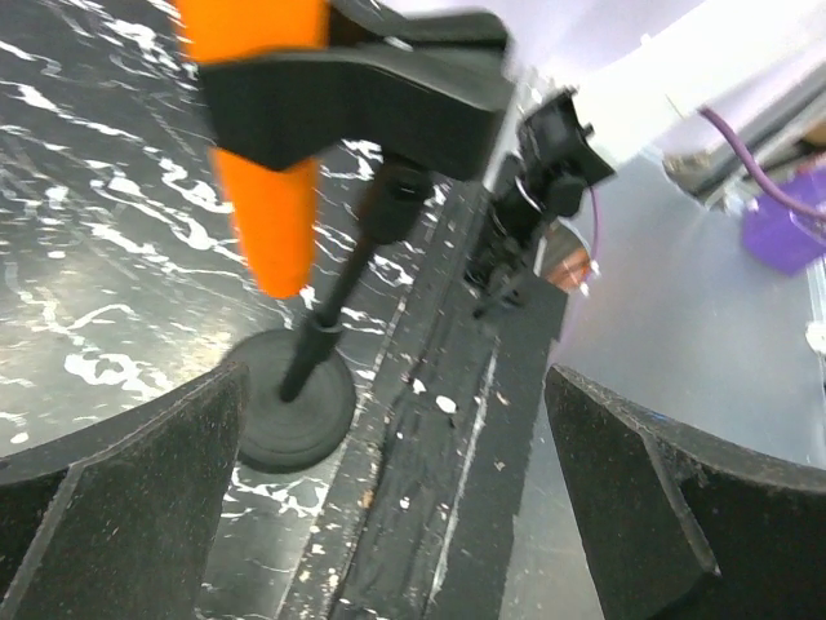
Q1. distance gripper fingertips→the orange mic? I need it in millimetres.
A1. 99

